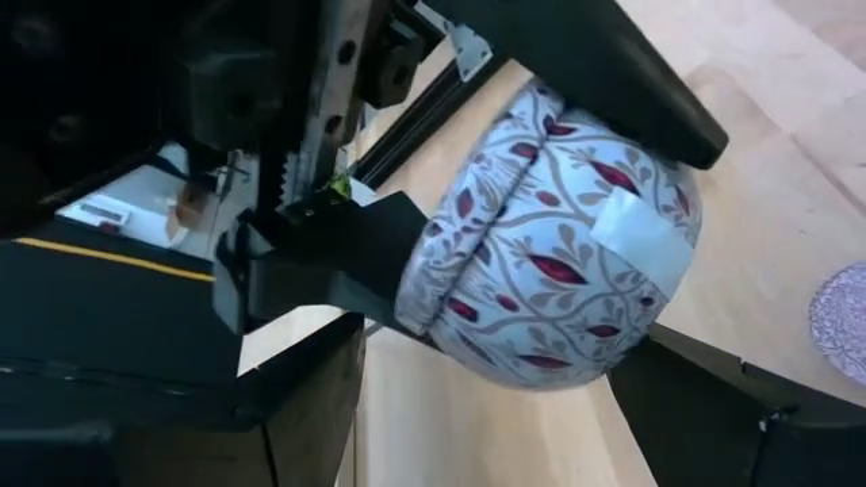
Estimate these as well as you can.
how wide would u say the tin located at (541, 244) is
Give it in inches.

1.6 in.

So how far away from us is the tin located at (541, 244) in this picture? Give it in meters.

0.066 m.

